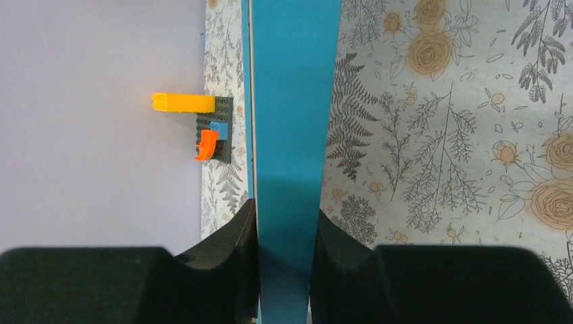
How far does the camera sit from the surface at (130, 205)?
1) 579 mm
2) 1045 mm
1
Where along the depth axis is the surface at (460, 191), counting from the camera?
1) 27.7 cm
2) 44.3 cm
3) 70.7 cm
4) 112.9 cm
1
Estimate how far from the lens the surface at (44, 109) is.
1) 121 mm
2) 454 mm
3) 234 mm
2
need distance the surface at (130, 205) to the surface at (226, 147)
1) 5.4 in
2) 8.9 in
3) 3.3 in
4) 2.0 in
2
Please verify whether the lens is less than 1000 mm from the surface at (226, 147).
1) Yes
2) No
1
